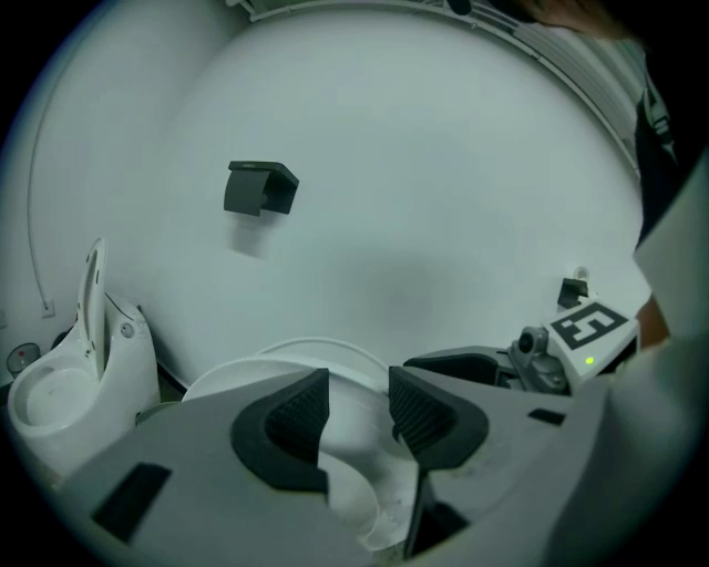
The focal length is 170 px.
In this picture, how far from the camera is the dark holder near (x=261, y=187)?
32.7 cm
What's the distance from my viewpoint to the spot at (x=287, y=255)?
44.6 cm
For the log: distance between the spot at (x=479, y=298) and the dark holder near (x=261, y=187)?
63.5 cm
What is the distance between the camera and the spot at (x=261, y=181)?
32.4 cm
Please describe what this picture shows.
The picture shows a wide-angle view of a white-walled bathroom, with gripper jaws in the foreground, a toilet with a raised lid on the left, a dark fixture on the wall, and part of a person on the right.
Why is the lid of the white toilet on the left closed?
The lid of the toilet on the left is not closed; it is raised.
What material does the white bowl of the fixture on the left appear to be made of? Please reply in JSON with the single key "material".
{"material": "ceramic"}
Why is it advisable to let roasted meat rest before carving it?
Resting allows the juices to redistribute, so that the meat remains moist when it is carved.
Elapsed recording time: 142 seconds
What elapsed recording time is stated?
142 seconds
